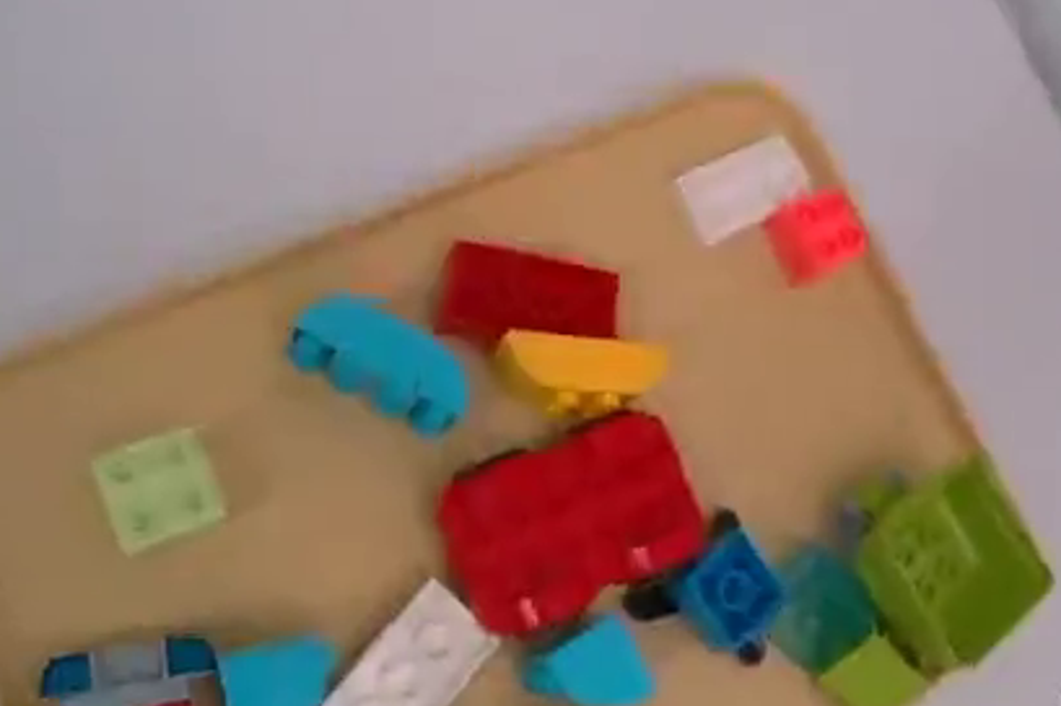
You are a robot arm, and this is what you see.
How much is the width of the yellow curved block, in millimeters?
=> 27 mm
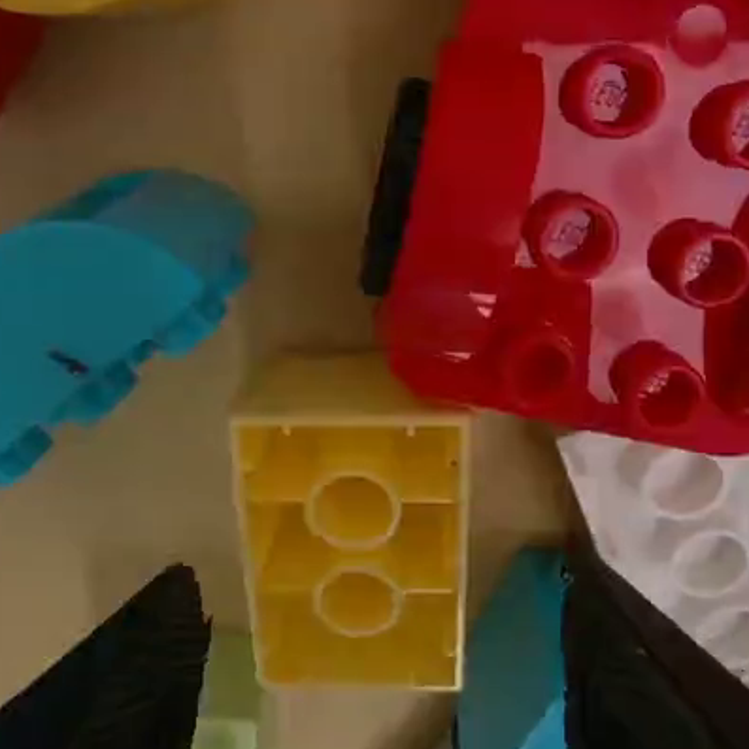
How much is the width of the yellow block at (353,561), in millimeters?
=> 32 mm
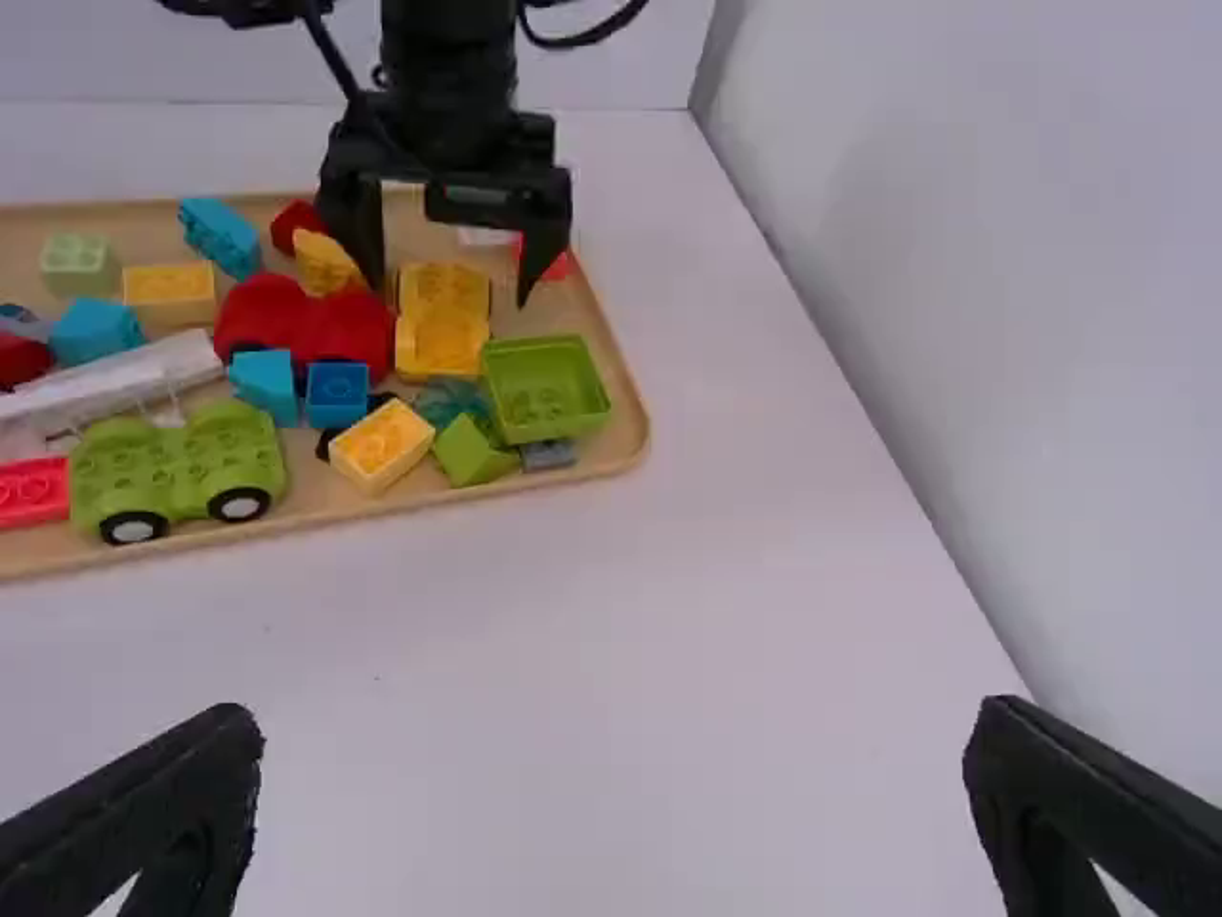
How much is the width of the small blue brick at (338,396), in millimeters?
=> 36 mm
